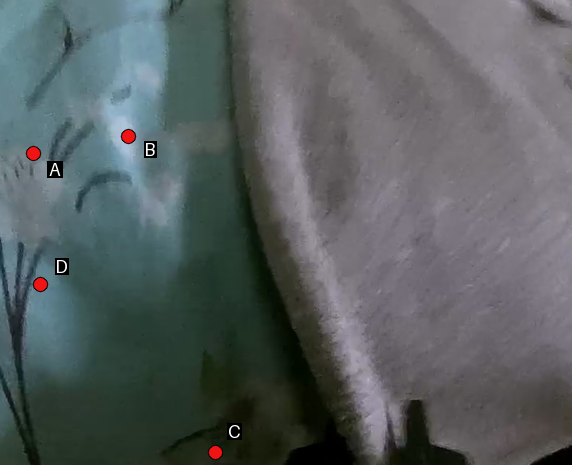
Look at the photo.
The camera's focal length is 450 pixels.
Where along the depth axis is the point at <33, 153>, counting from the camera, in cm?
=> 11.9cm
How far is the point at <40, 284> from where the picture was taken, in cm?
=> 10.5cm
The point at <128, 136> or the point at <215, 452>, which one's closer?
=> The point at <215, 452>
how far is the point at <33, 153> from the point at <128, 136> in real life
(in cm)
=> 3.1cm
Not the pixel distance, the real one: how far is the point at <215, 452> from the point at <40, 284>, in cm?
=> 6.3cm
